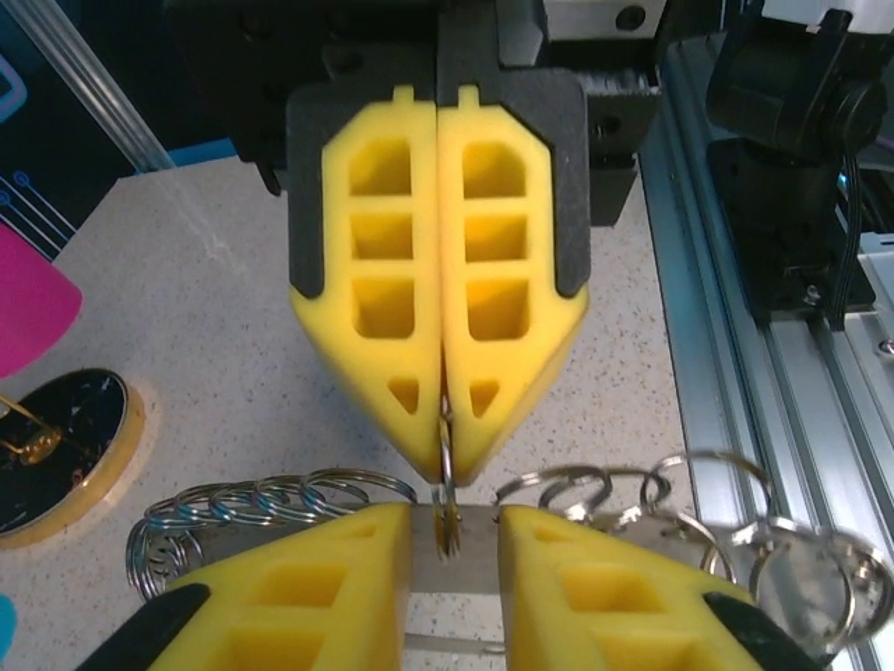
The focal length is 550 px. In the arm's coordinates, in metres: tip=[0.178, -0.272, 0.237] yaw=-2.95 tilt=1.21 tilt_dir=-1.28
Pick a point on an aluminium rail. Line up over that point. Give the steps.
Aluminium rail: pixel (782, 420)
Going straight down, the gripper lands at: (454, 534)
Error right in the picture ≈ 0.139 m
Error up in the picture ≈ 0.139 m
Picture right, in the arm's axes = (cos(yaw), sin(yaw)) = (cos(-2.95), sin(-2.95)) = (-0.982, -0.190)
Picture up, in the arm's axes = (-sin(yaw), cos(yaw)) = (0.190, -0.982)
Move = error right × picture right + error up × picture up = 0.139 × (-0.982, -0.190) + 0.139 × (0.190, -0.982) = (-0.110, -0.163) m
New position = tip + move = (0.178, -0.272) + (-0.110, -0.163) = (0.068, -0.435) m
Length of the move = √((-0.110)² + (-0.163)²) = 0.197 m
Lined up already (within 0.02 m)? 0.197 ≥ 0.02, so no
